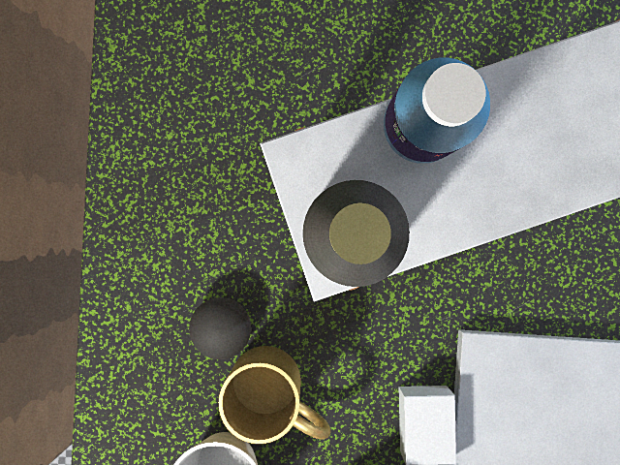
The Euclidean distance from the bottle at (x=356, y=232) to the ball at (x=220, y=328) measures 39.0 cm.
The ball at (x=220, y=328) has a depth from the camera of 81.7 cm.
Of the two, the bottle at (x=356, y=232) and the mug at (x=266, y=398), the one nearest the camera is the bottle.
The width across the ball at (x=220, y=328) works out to 5.5 cm.
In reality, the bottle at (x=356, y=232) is 5.6 cm wide.
